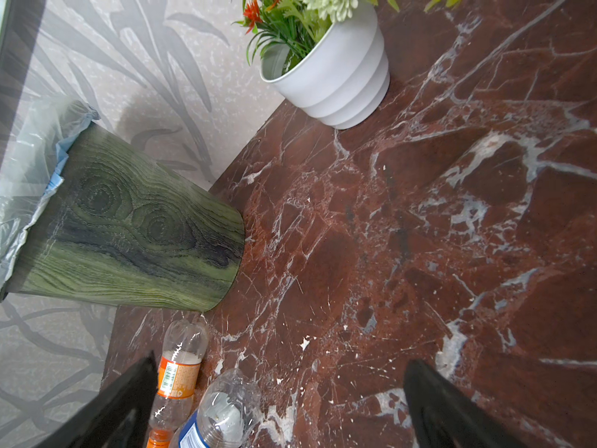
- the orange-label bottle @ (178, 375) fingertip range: 31 cm.
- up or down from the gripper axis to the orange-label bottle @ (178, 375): Down.
